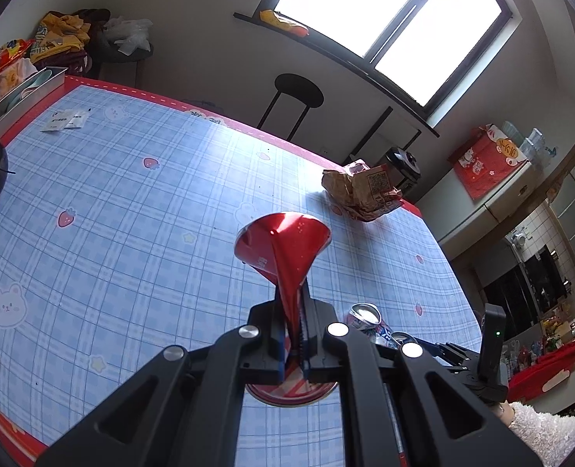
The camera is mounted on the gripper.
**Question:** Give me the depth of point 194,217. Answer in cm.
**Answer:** Approximately 30.3 cm.

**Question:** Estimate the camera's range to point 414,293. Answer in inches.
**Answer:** Approximately 17.5 in.

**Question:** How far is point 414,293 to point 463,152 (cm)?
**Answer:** Approximately 167.5 cm.

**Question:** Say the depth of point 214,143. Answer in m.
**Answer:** Approximately 0.412 m.

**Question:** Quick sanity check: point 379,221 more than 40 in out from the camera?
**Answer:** Nope.

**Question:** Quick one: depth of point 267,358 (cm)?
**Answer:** Approximately 7.0 cm.

